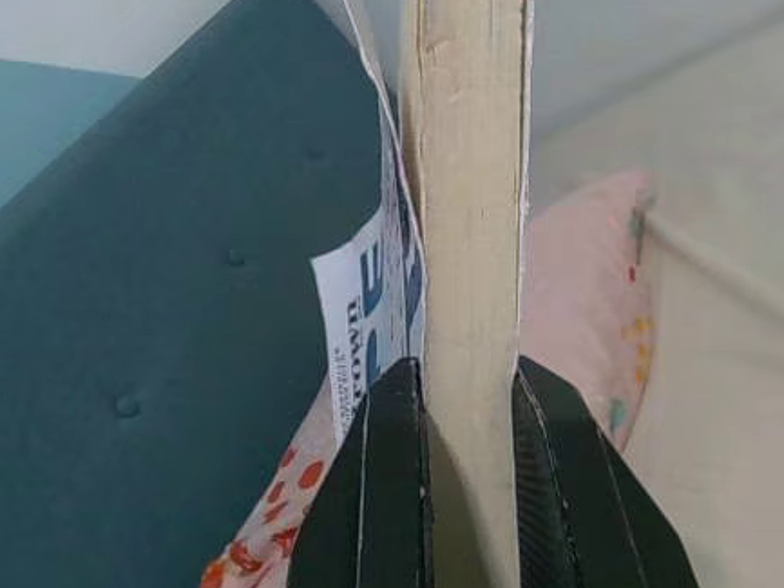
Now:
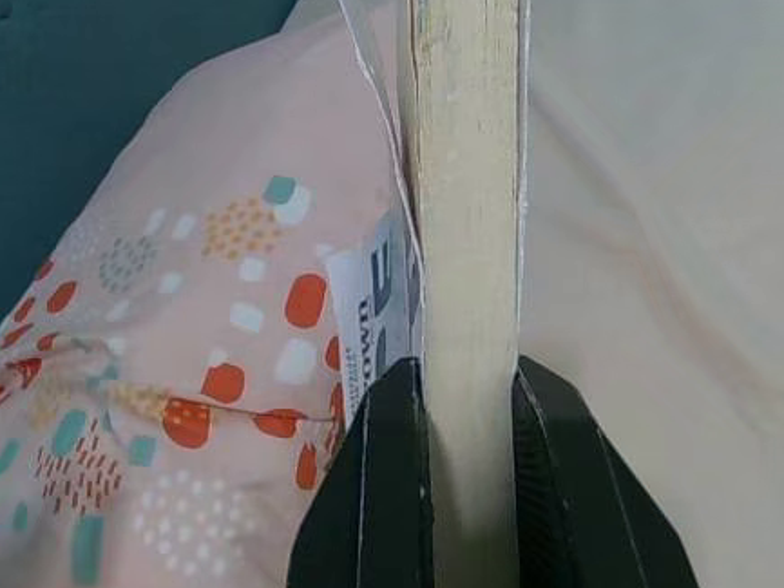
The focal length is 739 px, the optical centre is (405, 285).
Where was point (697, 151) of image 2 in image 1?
out of view
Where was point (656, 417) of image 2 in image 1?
out of view
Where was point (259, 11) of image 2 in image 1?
hidden
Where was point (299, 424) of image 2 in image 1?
hidden
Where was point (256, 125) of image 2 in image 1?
hidden
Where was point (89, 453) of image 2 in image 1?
out of view
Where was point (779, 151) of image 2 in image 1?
out of view
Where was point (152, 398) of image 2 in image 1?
hidden
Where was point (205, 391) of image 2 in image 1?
hidden
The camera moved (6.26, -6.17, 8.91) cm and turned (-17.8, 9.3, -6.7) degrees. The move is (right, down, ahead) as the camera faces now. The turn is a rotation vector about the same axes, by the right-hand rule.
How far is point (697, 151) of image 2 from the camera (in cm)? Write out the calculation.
In image 1: out of view, so can't triangulate
Depth by eye ≈ 50.3 cm
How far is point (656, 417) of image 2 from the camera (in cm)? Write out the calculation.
In image 1: out of view, so can't triangulate
Depth by eye ≈ 41.7 cm
